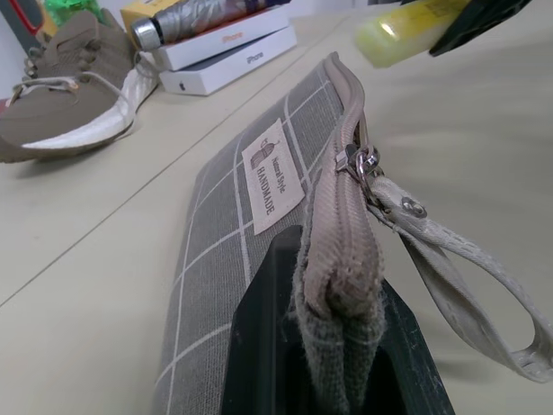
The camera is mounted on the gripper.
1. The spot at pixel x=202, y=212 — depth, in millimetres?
176 millimetres
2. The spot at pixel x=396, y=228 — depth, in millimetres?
80 millimetres
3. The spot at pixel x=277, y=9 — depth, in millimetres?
473 millimetres
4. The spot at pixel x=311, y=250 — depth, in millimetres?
64 millimetres
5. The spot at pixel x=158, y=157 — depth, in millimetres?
313 millimetres
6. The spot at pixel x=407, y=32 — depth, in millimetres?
161 millimetres
